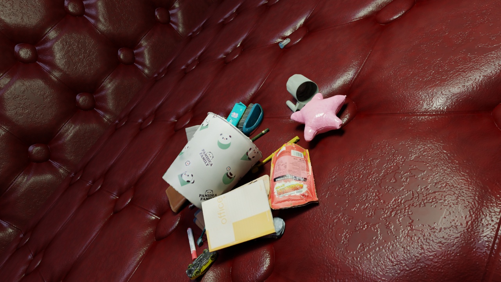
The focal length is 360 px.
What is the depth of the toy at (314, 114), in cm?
108.5
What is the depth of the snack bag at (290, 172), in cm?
99.1
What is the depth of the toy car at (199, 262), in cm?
102.5
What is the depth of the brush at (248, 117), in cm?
136.9
